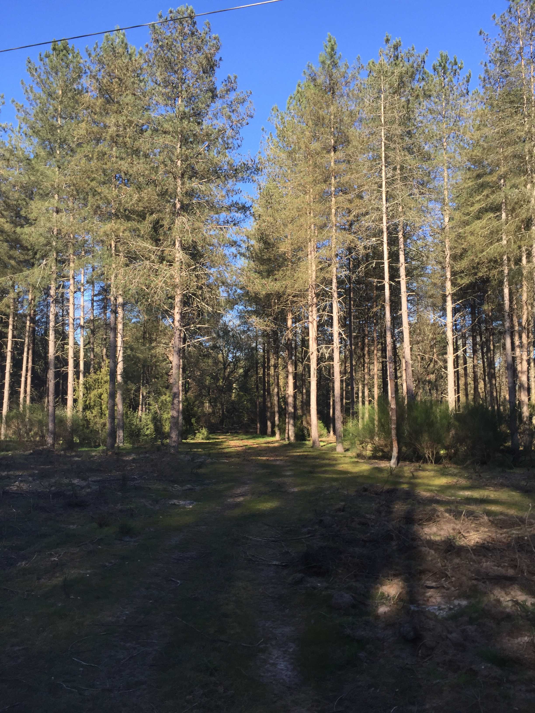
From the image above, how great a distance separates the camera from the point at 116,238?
1991 cm

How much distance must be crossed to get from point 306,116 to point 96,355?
27601 millimetres

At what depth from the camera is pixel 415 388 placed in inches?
1497

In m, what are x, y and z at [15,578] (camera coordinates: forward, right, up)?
(5.72, -2.91, -2.58)

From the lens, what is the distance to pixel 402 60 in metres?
21.3

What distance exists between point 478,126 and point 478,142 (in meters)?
0.61

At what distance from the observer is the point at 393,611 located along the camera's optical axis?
16.2 feet

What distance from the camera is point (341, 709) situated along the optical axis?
3.47 m

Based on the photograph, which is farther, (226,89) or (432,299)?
(432,299)

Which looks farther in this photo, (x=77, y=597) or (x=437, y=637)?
(x=77, y=597)

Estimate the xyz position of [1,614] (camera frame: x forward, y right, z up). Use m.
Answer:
(4.79, -2.58, -2.50)

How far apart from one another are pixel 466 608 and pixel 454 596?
0.30 meters

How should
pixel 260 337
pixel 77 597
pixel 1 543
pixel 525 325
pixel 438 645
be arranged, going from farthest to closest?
pixel 260 337, pixel 525 325, pixel 1 543, pixel 77 597, pixel 438 645

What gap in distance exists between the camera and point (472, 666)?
381 cm

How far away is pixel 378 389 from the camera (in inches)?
1300

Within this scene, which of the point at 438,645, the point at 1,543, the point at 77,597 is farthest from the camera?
the point at 1,543

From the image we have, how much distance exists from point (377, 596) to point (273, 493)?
20.8ft

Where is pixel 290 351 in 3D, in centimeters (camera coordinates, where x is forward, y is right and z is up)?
(2781, 130, 28)

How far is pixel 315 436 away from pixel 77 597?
18.3m

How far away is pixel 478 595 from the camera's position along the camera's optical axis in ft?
16.4

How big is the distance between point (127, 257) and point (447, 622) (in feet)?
59.8

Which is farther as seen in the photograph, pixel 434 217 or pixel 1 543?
pixel 434 217

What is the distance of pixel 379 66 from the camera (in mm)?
16547
